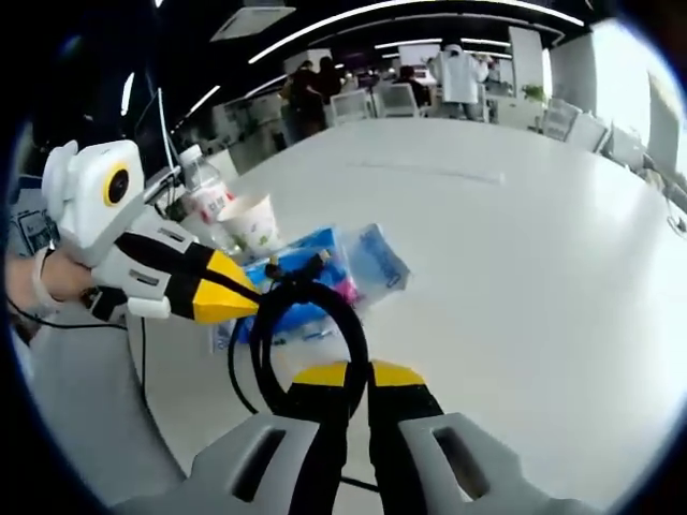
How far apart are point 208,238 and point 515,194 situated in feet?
1.859

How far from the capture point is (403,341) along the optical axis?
0.175 m

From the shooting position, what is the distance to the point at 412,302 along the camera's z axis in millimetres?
201

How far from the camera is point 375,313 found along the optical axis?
20.1 cm

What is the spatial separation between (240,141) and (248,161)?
58.2cm

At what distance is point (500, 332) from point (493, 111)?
304.1 centimetres

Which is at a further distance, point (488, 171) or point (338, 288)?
point (488, 171)

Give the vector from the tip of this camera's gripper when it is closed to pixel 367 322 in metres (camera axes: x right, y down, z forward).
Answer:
(0.000, -0.001, 0.069)

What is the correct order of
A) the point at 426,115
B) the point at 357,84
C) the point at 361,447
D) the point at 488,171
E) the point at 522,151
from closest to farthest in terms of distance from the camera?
the point at 361,447 < the point at 488,171 < the point at 522,151 < the point at 426,115 < the point at 357,84

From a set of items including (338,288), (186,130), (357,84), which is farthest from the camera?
(186,130)

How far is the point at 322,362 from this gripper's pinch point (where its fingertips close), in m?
0.066

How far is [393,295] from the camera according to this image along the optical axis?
0.210 metres

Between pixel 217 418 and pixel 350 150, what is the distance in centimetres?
63.3

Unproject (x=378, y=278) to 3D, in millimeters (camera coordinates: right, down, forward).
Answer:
(22, 16, 214)

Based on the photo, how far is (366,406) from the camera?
14.4cm

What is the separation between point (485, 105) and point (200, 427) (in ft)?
10.448

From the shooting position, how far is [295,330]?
19.1cm

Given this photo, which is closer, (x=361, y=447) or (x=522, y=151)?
(x=361, y=447)

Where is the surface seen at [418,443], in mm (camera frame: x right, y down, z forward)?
(17, 49, 44)

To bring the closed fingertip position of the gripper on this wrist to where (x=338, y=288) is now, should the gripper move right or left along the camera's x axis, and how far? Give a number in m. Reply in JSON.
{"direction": "left", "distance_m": 0.026}

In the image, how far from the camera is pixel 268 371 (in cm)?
13.3

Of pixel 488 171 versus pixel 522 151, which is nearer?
pixel 488 171

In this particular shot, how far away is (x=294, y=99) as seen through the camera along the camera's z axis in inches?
105.12

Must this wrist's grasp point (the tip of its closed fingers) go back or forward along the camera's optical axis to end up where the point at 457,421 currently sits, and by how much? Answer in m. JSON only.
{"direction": "back", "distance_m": 0.077}

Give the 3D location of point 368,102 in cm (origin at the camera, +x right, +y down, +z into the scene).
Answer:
(18.3, -207.3, 243.5)

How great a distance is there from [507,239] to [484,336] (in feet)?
0.444

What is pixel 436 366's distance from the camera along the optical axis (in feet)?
0.504
